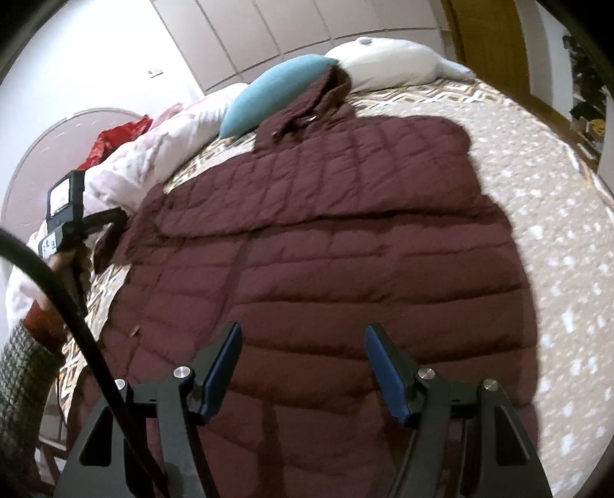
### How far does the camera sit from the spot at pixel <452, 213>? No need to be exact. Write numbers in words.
One hundred fifty-eight millimetres.

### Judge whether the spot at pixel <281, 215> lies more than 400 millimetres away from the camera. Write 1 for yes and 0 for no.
0

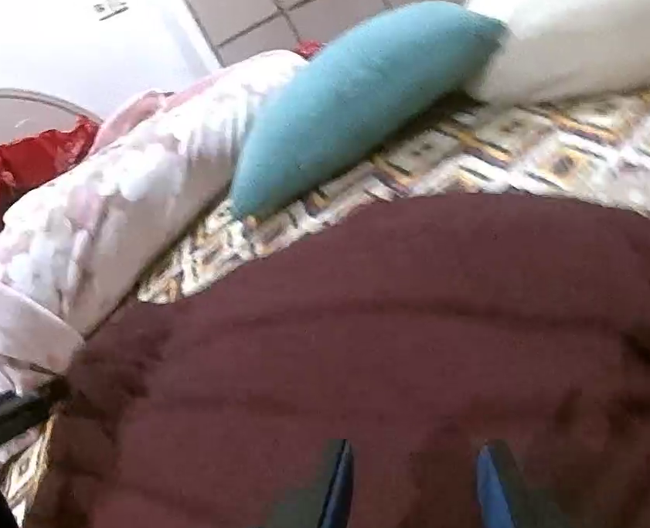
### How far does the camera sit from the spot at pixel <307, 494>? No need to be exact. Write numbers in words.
Ninety-two millimetres.

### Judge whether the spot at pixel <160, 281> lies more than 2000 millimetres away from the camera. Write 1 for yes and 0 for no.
0

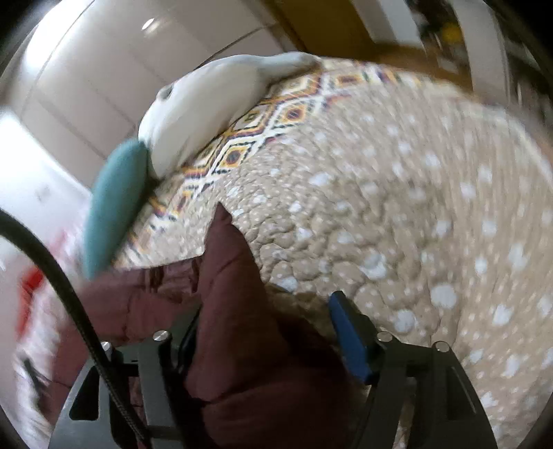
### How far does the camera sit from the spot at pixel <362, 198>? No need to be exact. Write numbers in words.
One hundred thirty-five millimetres.

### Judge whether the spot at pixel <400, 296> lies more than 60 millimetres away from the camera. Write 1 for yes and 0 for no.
1

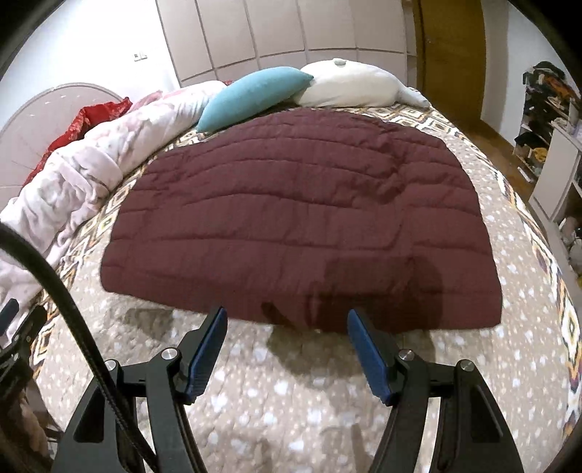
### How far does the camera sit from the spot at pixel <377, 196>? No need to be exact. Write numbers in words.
Two hundred nineteen millimetres.

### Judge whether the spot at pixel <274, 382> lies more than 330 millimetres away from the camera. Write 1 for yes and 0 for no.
0

